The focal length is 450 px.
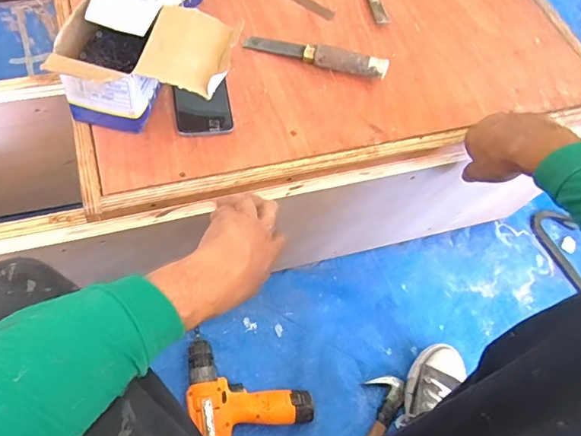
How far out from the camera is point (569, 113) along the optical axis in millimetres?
704

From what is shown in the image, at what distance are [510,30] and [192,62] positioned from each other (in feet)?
1.79

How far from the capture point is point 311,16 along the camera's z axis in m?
0.71

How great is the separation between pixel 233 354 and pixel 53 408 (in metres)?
0.54

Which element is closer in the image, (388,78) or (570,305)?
(570,305)

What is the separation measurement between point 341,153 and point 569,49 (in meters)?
0.42

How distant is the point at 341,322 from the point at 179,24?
1.908ft

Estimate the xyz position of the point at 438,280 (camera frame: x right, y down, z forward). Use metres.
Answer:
(0.279, 0.120, 0.909)

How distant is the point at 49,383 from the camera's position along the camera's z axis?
253 mm

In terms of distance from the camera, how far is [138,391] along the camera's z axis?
14.57 inches

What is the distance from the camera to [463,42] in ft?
2.46

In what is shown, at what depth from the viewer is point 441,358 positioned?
81.9 centimetres

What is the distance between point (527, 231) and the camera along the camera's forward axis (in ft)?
3.29

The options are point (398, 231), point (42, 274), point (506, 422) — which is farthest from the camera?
point (398, 231)

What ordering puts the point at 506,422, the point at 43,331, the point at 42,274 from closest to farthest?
the point at 43,331
the point at 42,274
the point at 506,422

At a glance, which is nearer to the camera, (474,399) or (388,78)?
(474,399)

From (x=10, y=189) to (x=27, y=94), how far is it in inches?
8.69

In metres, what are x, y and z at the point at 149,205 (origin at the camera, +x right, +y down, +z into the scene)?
(-0.171, -0.015, 0.527)

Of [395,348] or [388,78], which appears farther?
[395,348]

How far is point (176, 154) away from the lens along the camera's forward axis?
555 millimetres

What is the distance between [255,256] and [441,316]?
22.22 inches

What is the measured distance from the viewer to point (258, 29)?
26.72 inches

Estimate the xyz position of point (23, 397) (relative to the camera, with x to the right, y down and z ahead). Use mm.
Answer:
(-154, 104, 241)
